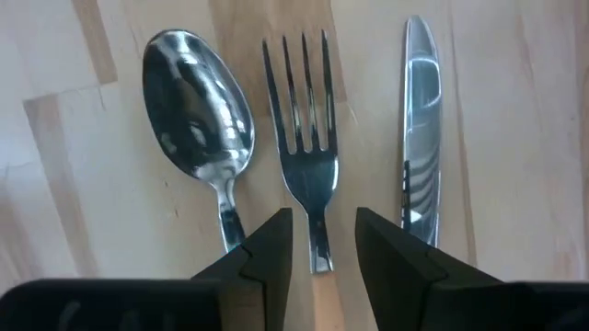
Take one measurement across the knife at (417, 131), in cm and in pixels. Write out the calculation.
Actual span ≈ 1.6 cm
Edge pixels: (400, 131), (441, 131)
Span in the image = 441 - 400 = 41 px
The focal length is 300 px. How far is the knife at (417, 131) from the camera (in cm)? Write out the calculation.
Depth = focal length * actual span / span in the image = 300 * 1.6 / 41 = 11.7 cm
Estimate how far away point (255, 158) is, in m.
0.124
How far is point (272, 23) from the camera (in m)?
0.116
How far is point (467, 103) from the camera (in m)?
0.117
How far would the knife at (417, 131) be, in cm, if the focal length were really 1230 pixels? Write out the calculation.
Depth = focal length * actual span / span in the image = 1230 * 1.6 / 41 = 48.0 cm
